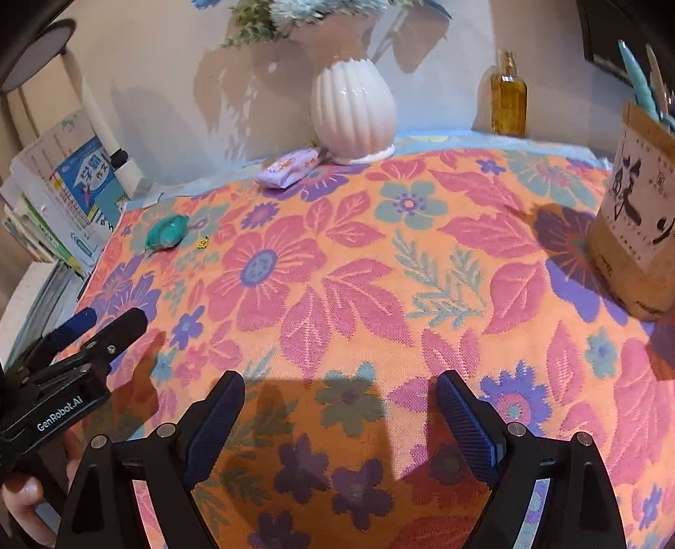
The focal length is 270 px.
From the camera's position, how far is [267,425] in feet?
0.375

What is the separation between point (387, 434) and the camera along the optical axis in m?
0.101

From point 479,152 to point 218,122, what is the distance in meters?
0.379

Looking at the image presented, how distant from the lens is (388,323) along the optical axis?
13.9cm

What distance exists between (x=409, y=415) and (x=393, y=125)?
0.876 feet

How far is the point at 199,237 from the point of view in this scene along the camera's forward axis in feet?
0.837

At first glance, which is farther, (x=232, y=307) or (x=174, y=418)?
(x=232, y=307)

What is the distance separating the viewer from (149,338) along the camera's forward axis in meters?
0.176

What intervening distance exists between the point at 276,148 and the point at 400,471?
434 mm

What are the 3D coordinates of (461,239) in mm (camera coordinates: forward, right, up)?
(167, 84, 25)

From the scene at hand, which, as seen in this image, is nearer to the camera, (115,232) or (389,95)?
(389,95)

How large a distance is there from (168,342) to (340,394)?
138mm

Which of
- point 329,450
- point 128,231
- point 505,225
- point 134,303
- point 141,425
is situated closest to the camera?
point 329,450

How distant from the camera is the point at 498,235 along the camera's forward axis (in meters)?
0.163

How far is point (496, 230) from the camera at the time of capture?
6.53 inches

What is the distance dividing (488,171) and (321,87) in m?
0.180

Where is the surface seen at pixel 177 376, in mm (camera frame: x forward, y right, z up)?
(146, -108, -66)

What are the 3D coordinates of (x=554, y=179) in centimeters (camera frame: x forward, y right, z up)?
(19.0, 21.4, 10.2)

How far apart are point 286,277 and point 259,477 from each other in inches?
4.96

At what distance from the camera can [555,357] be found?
99 millimetres

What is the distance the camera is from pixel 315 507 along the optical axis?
8.3cm

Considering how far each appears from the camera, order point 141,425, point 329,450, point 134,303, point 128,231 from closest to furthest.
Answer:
point 329,450 < point 141,425 < point 134,303 < point 128,231

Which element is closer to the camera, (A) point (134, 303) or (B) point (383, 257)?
(B) point (383, 257)
